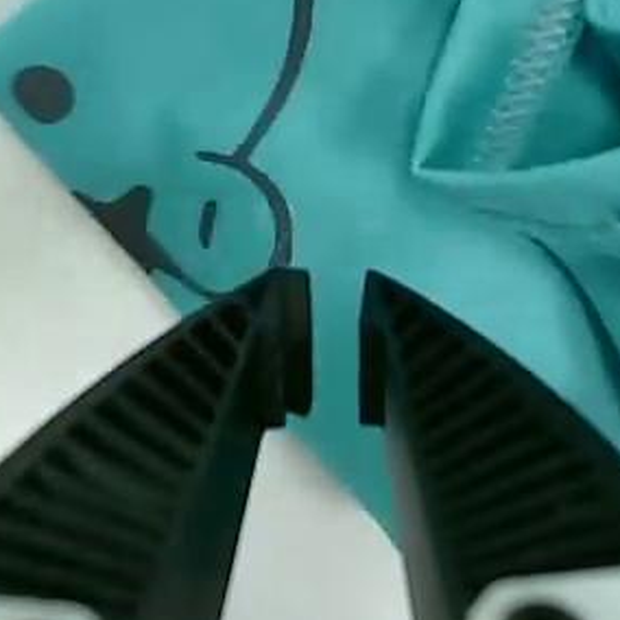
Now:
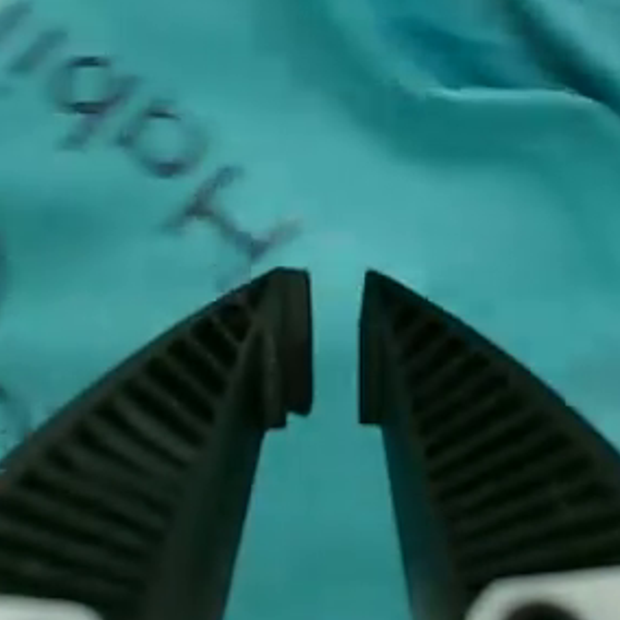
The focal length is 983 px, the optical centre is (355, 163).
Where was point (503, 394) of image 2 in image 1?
on the gripper
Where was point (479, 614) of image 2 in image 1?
on the gripper
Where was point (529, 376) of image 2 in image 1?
on the gripper
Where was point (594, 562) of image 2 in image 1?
on the gripper
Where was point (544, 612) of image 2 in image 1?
on the gripper
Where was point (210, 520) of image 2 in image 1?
on the gripper
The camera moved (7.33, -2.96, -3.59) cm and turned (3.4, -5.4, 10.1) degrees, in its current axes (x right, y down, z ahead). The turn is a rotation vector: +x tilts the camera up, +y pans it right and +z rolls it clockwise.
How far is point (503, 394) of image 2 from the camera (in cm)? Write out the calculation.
Same point in image 1: it moves with the camera, so can't triangulate
Estimated depth ≈ 10.7 cm
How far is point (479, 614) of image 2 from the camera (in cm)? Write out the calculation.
Same point in image 1: it moves with the camera, so can't triangulate
Estimated depth ≈ 7.5 cm
